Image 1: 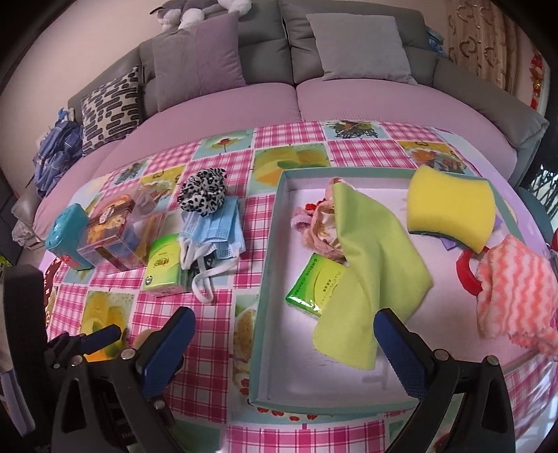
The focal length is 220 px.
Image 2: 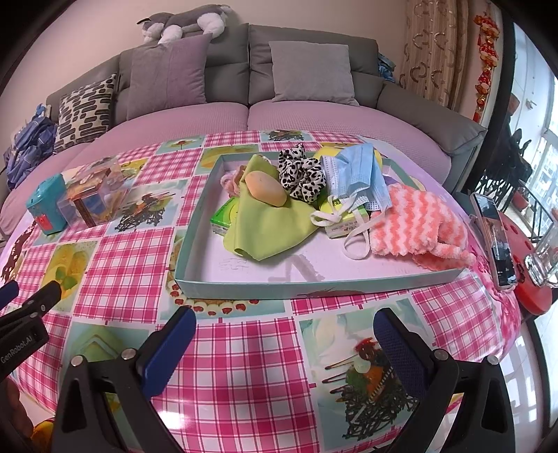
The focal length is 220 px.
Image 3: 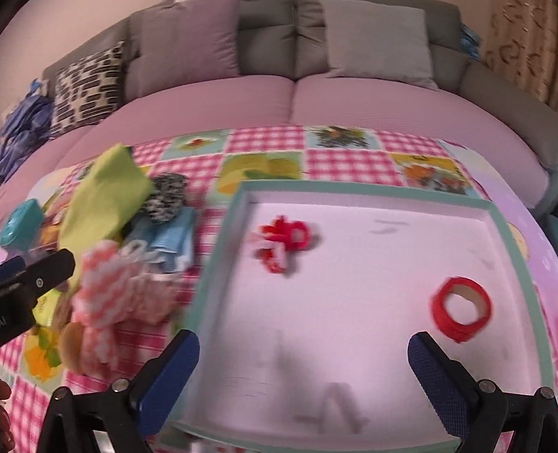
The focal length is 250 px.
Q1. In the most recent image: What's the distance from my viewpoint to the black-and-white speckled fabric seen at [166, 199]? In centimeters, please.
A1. The black-and-white speckled fabric seen at [166, 199] sits 23.4 cm from the camera.

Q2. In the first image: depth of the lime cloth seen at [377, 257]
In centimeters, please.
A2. The distance from the camera to the lime cloth seen at [377, 257] is 14.5 cm.

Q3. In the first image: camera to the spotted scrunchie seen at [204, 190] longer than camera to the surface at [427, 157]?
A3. no

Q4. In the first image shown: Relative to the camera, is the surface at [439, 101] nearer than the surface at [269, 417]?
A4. no

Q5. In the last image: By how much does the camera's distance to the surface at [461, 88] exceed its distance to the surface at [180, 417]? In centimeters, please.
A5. Behind the surface at [180, 417], at a greater camera distance, sits the surface at [461, 88], by 62.3 cm.

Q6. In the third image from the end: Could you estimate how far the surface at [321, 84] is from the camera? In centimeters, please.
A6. The surface at [321, 84] has a depth from the camera of 61.3 cm.

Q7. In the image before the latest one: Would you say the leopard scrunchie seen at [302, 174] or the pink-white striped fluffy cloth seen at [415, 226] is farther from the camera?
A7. Given the leopard scrunchie seen at [302, 174] and the pink-white striped fluffy cloth seen at [415, 226], the farther one from the lens is the leopard scrunchie.

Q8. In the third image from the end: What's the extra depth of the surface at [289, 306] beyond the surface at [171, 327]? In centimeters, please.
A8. The front-to-back separation from the surface at [171, 327] back to the surface at [289, 306] is 9.1 cm.

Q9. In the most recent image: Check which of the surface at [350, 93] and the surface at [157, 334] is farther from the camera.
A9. Comparing how far the surface at [350, 93] and the surface at [157, 334] are from the camera, the farther is the surface at [350, 93].

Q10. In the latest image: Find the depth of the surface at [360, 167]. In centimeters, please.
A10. Seen from the camera, the surface at [360, 167] lies at a depth of 31.7 cm.

